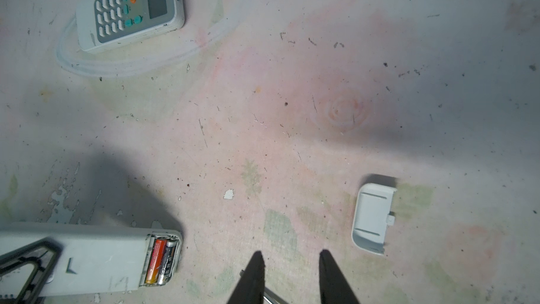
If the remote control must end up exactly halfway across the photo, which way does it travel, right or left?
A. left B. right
B.

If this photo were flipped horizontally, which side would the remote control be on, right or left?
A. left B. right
B.

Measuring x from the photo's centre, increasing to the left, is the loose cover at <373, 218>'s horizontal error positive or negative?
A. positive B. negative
B.

